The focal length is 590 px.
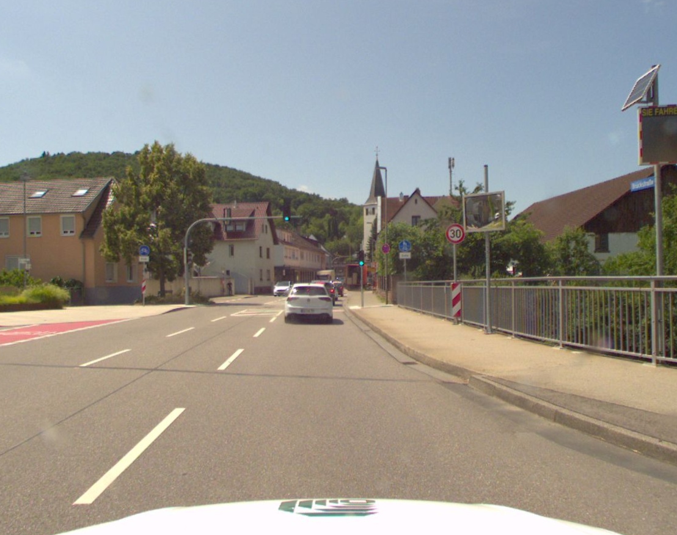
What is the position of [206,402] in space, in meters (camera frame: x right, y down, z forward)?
(-1.66, 1.66, 7.31)

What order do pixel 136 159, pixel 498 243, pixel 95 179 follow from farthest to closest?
1. pixel 95 179
2. pixel 136 159
3. pixel 498 243

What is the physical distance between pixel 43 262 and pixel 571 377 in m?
42.2

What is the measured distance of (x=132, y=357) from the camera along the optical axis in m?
11.5

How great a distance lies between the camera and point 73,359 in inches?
447

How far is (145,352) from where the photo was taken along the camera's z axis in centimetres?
1231

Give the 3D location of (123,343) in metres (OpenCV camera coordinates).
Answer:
(-5.24, 1.83, 14.19)

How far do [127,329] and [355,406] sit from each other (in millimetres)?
13130

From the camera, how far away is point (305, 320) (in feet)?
75.7

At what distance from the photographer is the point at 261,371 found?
980 centimetres

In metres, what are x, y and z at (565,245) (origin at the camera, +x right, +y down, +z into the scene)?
(13.66, -1.30, 36.32)

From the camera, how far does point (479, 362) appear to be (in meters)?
9.47

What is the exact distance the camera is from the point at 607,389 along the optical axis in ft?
23.2

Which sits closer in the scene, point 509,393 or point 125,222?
point 509,393

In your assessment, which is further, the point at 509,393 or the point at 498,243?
the point at 498,243

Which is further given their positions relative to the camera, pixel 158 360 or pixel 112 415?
pixel 158 360

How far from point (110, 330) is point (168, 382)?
10196 millimetres

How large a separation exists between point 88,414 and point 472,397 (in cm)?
458

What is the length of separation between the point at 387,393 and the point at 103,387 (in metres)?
4.08

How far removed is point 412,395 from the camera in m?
7.63

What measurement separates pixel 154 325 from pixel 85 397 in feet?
42.1

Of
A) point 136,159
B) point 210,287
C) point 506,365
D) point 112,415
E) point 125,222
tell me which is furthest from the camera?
point 210,287

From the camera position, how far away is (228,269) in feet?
242
